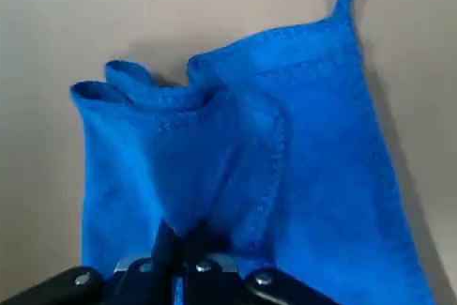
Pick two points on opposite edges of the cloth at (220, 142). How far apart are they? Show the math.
Physical size ~ 12.5 cm
Opposite edges: (85, 170), (373, 112)
Size in pixels = sqrt((373 - 85)**2 + (170 - 112)**2) = 294 px
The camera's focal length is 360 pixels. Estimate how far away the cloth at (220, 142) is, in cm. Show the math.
Depth = focal length * physical size / size in pixels = 360 * 12.5 / 294 = 15.3 cm
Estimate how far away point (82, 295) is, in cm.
9.7
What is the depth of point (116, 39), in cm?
18.3
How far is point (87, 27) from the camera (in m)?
0.189
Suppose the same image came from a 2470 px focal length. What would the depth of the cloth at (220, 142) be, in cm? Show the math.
Depth = focal length * physical size / size in pixels = 2470 * 12.5 / 294 = 105.0 cm
